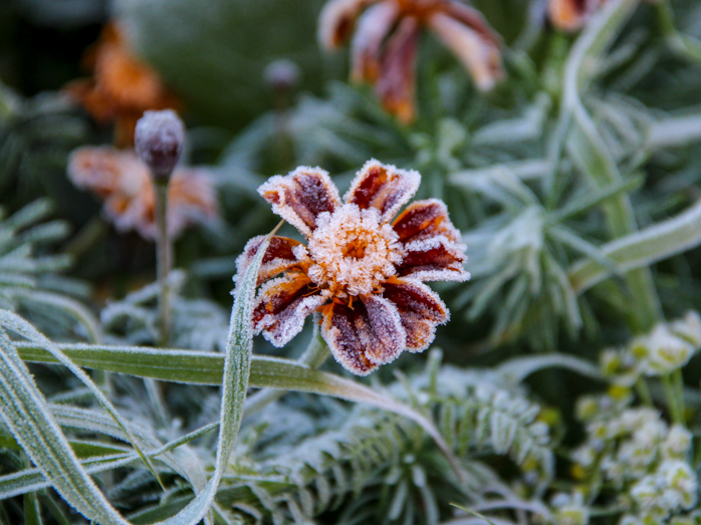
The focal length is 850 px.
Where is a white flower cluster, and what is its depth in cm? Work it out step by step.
Position in the image: (638, 459)
Endpoints: (583, 400), (685, 509)
Size in pixels = √((685 − 583)² + (509 − 400)²) = 149 px
True size ≈ 2.9 cm
Distance = focal length × true size / size in pixels = 850 × 2.9 / 149 = 16.5 cm
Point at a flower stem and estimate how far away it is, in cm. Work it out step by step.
Position in the image: (163, 259)
Endpoints: (161, 183), (165, 345)
Size in pixels = √((165 − 161)² + (345 − 183)²) = 162 px
True size ≈ 3.2 cm
Distance = focal length × true size / size in pixels = 850 × 3.2 / 162 = 16.8 cm
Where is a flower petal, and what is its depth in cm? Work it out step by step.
Position in the image: (400, 71)
Endpoints: (396, 116), (405, 17)
Size in pixels = √((405 − 396)² + (116 − 17)²) = 99 px
True size ≈ 2.5 cm
Distance = focal length × true size / size in pixels = 850 × 2.5 / 99 = 21.5 cm
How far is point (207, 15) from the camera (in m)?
0.257
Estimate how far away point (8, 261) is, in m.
0.174
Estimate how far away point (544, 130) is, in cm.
20.9
